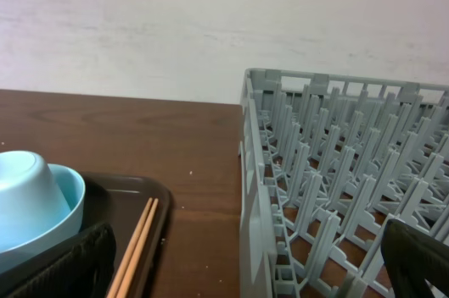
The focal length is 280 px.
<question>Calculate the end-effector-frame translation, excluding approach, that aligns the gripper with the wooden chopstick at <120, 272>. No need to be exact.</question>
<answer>4 inches to the left, 5 inches down.</answer>
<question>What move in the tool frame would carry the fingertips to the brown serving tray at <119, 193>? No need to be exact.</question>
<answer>6 inches to the left, 5 inches down, 8 inches forward.</answer>
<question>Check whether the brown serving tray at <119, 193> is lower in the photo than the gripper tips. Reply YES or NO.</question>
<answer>NO.</answer>
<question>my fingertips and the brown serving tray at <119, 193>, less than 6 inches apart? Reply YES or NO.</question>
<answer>NO.</answer>
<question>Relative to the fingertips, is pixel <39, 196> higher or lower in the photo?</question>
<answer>Higher.</answer>
